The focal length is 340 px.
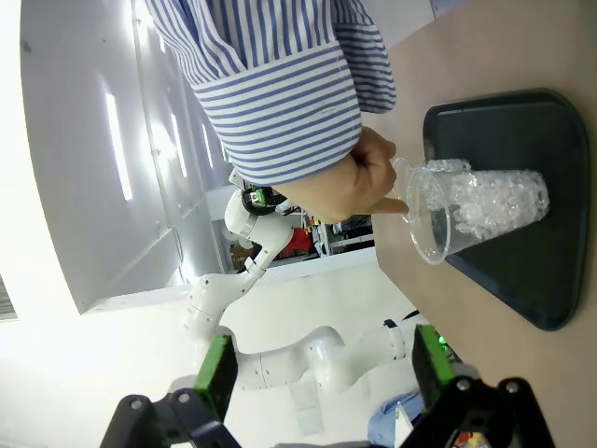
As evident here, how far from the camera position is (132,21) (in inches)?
126.17

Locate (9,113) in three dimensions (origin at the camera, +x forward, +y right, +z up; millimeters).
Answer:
(1449, -1720, 738)

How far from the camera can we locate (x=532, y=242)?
36.1 centimetres

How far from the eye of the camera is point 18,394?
1.54 metres

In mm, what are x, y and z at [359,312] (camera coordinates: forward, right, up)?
(1643, 334, -385)

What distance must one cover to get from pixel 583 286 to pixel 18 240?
2263 mm

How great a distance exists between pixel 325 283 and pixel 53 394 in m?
1.80

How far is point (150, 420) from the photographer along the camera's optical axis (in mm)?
86

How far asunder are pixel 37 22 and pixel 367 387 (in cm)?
333.6

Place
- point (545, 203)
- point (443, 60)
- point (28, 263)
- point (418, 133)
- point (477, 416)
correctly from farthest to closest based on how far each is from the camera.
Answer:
point (28, 263), point (418, 133), point (443, 60), point (545, 203), point (477, 416)

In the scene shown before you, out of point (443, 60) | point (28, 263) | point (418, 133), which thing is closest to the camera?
point (443, 60)

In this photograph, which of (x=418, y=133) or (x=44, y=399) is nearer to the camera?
(x=418, y=133)

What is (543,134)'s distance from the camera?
29.3 cm

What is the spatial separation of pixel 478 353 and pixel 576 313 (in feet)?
1.09

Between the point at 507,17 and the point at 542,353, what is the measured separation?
43.1 cm

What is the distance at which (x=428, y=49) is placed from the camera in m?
0.51

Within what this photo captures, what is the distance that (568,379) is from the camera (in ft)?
0.95

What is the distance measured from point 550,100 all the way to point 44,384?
2.47 m

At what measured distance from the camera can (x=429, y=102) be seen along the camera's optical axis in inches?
22.94

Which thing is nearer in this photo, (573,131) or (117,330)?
(573,131)

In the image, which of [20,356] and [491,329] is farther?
[20,356]

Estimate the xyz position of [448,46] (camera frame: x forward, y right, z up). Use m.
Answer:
(0.441, 0.246, 0.298)

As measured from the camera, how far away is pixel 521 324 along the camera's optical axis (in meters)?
0.41
